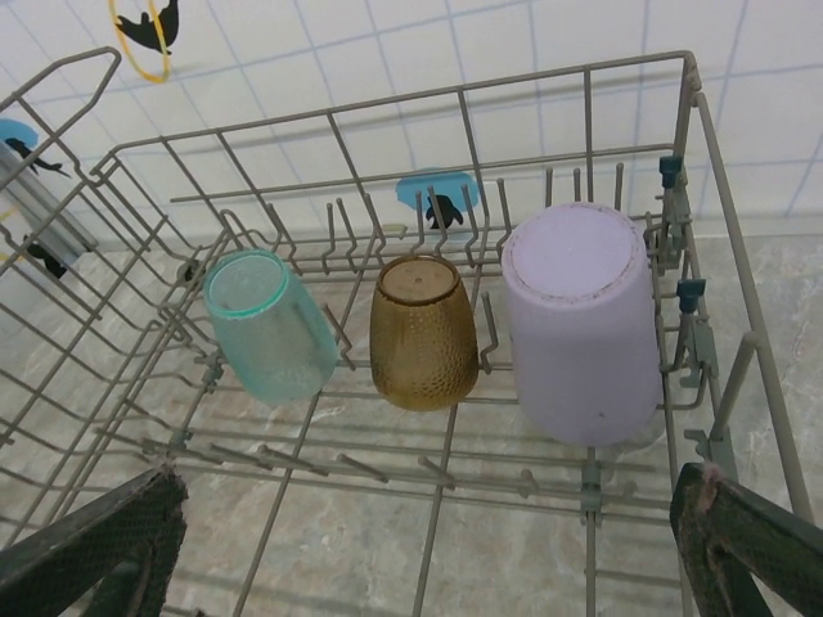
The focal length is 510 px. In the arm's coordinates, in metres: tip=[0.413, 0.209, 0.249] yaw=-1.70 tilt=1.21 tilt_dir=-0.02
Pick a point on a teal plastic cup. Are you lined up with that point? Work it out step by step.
Teal plastic cup: pixel (268, 328)
Going straight down, the gripper lands: below the image
Gap right in the image ≈ -0.132 m
Gap up in the image ≈ 0.161 m
Image right, in the arm's axes = (cos(yaw), sin(yaw)) = (cos(-1.70), sin(-1.70)) = (-0.129, -0.992)
Image up, in the arm's axes = (-sin(yaw), cos(yaw)) = (0.992, -0.129)
Move = gap right · image right + gap up · image up = -0.132 · (-0.129, -0.992) + 0.161 · (0.992, -0.129) = (0.177, 0.110) m
New position = tip + move = (0.413, 0.209) + (0.177, 0.110) = (0.590, 0.319) m
Distance to move = √(0.177² + 0.110²) = 0.208 m
Lined up (within 0.02 m)? 0.208 ≥ 0.02, so no
